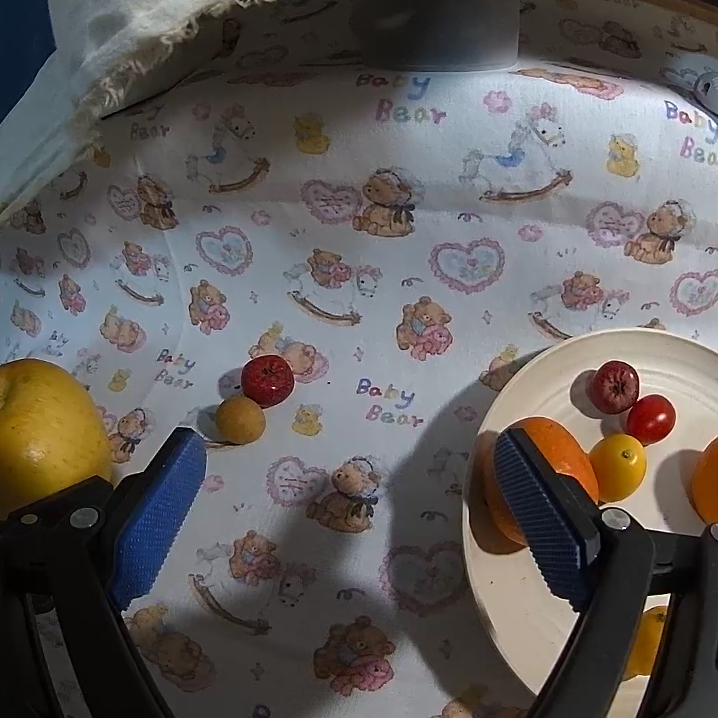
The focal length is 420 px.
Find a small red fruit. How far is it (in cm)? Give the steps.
Location: (267, 380)
Edge pixels: (242, 391), (292, 370)
Size in the image = √((292 − 242)² + (391 − 370)²) = 54 px
Real size ≈ 2.8 cm
Depth = focal length × real size ÷ size in the image = 420 × 2.8 ÷ 54 = 21.8 cm
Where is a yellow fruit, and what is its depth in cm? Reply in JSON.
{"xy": [618, 464], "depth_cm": 13.0}
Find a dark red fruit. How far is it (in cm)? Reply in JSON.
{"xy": [614, 387], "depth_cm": 16.6}
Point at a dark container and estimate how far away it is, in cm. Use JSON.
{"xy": [432, 11], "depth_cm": 13.1}
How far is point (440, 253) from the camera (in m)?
0.19
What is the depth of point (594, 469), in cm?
13.5
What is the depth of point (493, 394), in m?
0.20
